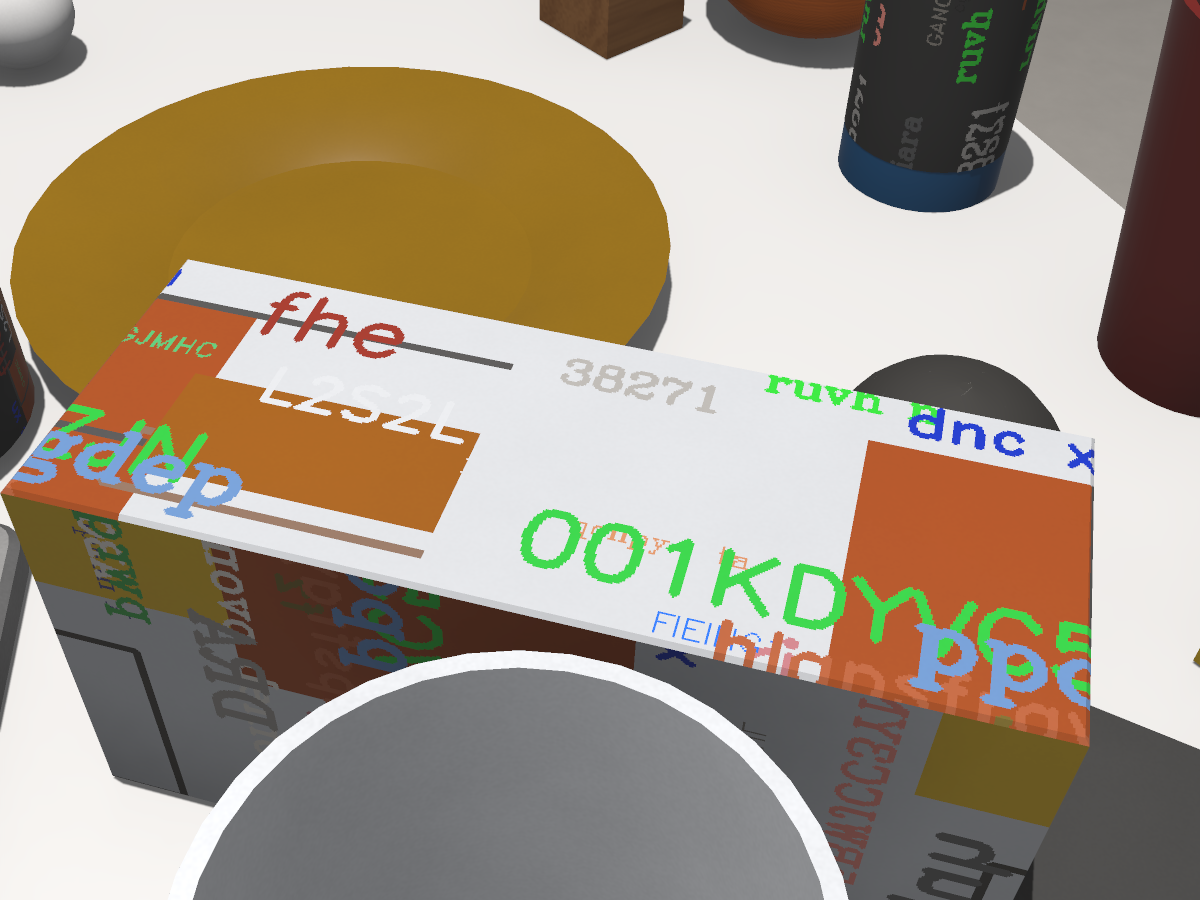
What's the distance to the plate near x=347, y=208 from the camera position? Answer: Around 427 mm.
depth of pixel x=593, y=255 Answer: Around 402 mm.
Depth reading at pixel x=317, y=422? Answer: Around 240 mm.
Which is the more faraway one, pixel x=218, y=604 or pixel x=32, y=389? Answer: Pixel x=32, y=389.
